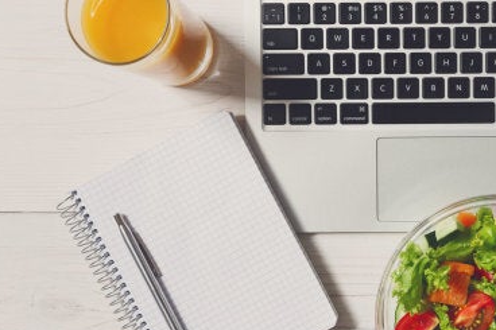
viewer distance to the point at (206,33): 35.4 in
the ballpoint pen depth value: 35.6 in
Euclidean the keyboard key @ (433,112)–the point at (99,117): 10.7 in
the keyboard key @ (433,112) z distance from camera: 35.3 in
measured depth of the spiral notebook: 35.7 in
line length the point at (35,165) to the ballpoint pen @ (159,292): 5.8 in
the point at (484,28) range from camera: 35.3 in
